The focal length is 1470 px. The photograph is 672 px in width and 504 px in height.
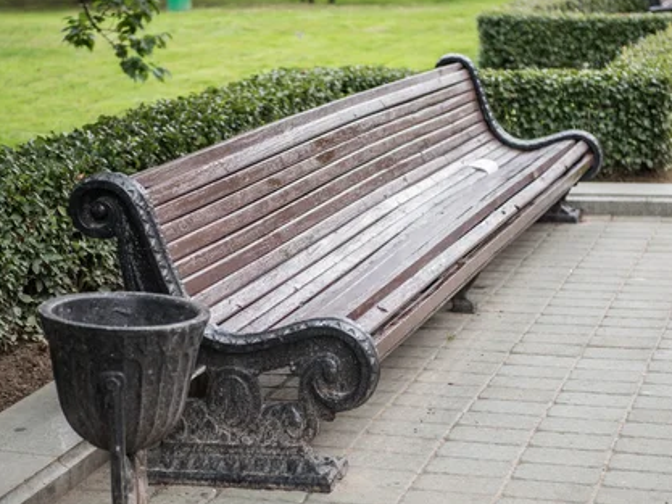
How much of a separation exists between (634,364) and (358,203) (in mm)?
1565

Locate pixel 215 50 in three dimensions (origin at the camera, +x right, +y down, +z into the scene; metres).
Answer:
(-1.56, -2.59, 18.88)

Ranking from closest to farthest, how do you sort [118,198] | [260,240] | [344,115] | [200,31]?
[118,198] → [260,240] → [344,115] → [200,31]

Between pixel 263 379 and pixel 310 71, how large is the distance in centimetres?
470

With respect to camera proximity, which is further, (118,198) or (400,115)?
(400,115)

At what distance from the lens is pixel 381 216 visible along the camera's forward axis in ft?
24.5

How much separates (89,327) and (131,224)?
1007 millimetres

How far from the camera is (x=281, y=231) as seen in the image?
21.2ft

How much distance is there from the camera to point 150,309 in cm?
488

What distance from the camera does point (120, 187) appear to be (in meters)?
5.25

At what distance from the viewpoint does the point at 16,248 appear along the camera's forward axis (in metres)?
6.59

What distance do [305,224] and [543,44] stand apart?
9.35 m

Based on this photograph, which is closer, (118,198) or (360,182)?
(118,198)

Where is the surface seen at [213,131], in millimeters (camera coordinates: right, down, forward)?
(-713, -704, 8537)

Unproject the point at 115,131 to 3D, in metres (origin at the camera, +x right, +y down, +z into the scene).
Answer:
(-1.20, -0.66, 7.94)

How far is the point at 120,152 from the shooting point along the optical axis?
7564mm

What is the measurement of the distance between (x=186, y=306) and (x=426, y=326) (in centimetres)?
297

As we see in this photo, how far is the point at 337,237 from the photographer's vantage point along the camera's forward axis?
6885 millimetres

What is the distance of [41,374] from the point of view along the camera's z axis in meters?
6.48

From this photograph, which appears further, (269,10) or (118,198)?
(269,10)

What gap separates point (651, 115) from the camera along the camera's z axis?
10702mm

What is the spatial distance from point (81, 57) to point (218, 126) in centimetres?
1045

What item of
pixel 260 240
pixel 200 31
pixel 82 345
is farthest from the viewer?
pixel 200 31
